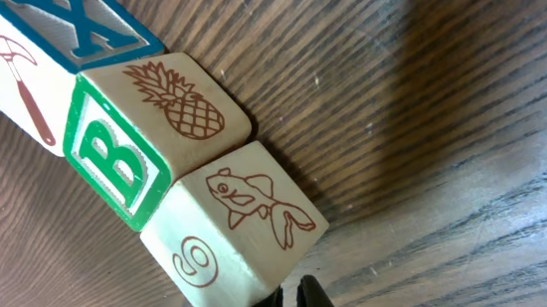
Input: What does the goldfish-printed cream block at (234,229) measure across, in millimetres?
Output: 40 mm
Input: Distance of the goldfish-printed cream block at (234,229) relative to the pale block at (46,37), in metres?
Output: 0.059 m
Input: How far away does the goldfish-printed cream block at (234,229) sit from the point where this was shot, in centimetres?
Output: 7.1 cm
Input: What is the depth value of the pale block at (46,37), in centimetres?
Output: 7.1 cm
